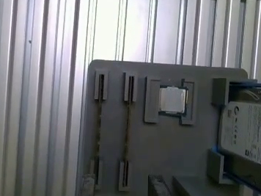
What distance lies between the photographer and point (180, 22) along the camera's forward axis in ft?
1.253

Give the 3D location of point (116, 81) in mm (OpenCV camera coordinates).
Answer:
(-18, -20, 366)

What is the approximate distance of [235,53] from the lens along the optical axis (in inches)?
15.46

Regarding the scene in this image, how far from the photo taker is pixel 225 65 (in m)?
0.391

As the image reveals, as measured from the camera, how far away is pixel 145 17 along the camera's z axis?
37.5 centimetres

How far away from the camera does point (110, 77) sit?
36.5cm

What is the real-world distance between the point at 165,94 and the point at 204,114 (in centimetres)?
5.9

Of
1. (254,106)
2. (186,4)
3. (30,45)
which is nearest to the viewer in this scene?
(254,106)

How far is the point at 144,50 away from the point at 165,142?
120 millimetres

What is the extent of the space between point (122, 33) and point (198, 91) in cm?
12.2

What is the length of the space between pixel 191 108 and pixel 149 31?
112mm

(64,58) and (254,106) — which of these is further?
(64,58)

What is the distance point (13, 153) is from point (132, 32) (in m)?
0.218

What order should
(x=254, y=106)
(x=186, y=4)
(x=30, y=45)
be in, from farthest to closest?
(x=186, y=4)
(x=30, y=45)
(x=254, y=106)

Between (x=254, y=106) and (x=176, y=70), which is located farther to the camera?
(x=176, y=70)

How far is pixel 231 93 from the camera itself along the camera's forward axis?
0.357 metres

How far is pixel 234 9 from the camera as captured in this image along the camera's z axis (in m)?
0.389

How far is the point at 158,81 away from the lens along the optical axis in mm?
367

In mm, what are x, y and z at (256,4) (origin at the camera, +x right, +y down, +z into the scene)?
(166, -124, 396)

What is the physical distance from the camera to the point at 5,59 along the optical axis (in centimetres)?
35.5

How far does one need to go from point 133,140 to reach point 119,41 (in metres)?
0.128

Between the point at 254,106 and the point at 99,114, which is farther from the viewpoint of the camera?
the point at 99,114

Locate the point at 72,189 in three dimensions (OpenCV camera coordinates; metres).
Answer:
(-0.076, 0.118, 0.370)
